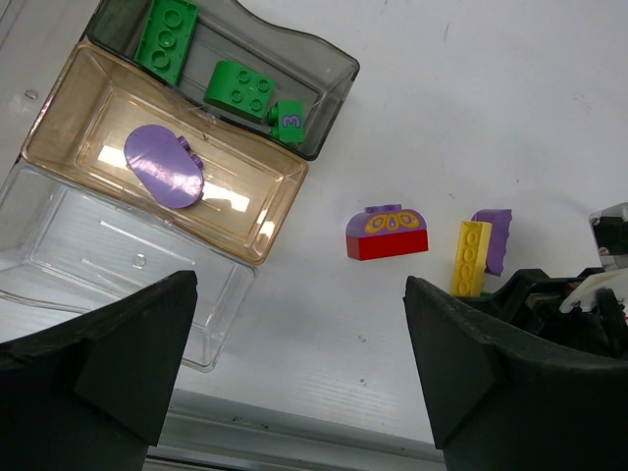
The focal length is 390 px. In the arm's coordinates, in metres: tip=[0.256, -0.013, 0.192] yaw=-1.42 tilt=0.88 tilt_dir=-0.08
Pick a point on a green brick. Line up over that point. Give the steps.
Green brick: pixel (171, 24)
Where the gripper would land: (259, 257)
Gap right in the image: about -0.061 m
Gap up in the image: about 0.172 m
Image right, in the arm's axes = (cos(yaw), sin(yaw)) = (cos(-1.42), sin(-1.42)) = (0.150, -0.989)
Image up, in the arm's axes = (-sin(yaw), cos(yaw)) = (0.989, 0.150)
Move = gap right * image right + gap up * image up = -0.061 * (0.150, -0.989) + 0.172 * (0.989, 0.150) = (0.161, 0.086) m
Target = tip + move = (0.256, -0.013) + (0.161, 0.086) = (0.417, 0.073) m
Distance to move = sqrt(0.161^2 + 0.086^2) = 0.183 m
Lined up already (within 0.02 m)? 0.183 >= 0.02, so no
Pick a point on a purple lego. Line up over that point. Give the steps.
Purple lego: pixel (500, 218)
Where the gripper would land: (259, 257)
Gap right in the image: about 0.225 m
Gap up in the image: about 0.031 m
Image right, in the arm's axes = (cos(yaw), sin(yaw)) = (cos(-1.42), sin(-1.42)) = (0.150, -0.989)
Image up, in the arm's axes = (-sin(yaw), cos(yaw)) = (0.989, 0.150)
Move = gap right * image right + gap up * image up = 0.225 * (0.150, -0.989) + 0.031 * (0.989, 0.150) = (0.064, -0.218) m
Target = tip + move = (0.256, -0.013) + (0.064, -0.218) = (0.320, -0.231) m
Distance to move = sqrt(0.064^2 + (-0.218)^2) = 0.227 m
Lined up already (within 0.02 m)? 0.227 >= 0.02, so no
